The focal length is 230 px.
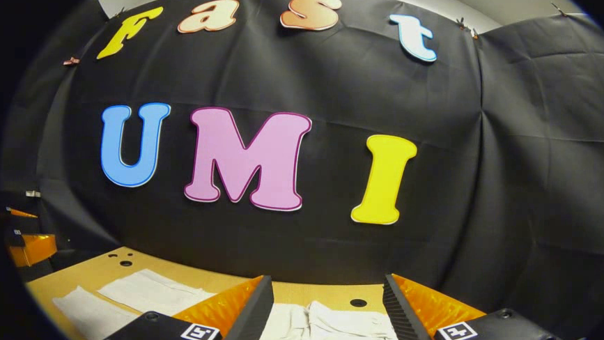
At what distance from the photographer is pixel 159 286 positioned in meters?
0.488

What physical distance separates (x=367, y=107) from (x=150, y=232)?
0.872 metres

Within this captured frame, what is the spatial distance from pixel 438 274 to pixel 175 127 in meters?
1.100

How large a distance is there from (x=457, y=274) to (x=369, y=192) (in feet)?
1.792

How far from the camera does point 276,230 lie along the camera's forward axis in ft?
2.102

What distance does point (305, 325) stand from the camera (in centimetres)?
44.2

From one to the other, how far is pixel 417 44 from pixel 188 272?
1.257 m

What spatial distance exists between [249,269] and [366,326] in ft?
1.383

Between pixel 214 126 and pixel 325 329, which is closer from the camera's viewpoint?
pixel 325 329

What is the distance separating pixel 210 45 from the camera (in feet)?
2.012

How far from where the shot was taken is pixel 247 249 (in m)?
0.649

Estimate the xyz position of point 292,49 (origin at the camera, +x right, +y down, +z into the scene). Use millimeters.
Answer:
(-40, -436, 613)

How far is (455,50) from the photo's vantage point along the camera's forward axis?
65.7cm

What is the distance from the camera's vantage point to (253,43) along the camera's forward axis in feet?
2.022

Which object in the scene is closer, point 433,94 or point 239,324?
point 239,324

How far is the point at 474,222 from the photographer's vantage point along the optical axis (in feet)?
2.022

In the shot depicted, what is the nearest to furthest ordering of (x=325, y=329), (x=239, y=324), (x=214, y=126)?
(x=239, y=324) → (x=325, y=329) → (x=214, y=126)

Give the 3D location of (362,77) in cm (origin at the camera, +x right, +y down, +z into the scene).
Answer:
(17.7, -32.5, 61.3)

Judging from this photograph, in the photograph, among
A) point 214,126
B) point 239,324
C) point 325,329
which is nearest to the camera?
point 239,324

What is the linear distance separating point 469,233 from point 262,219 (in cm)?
73.9

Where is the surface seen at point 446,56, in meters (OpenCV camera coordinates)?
(0.561, -0.536, 0.648)

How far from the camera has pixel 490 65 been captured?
0.633 metres

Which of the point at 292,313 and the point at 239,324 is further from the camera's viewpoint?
the point at 292,313
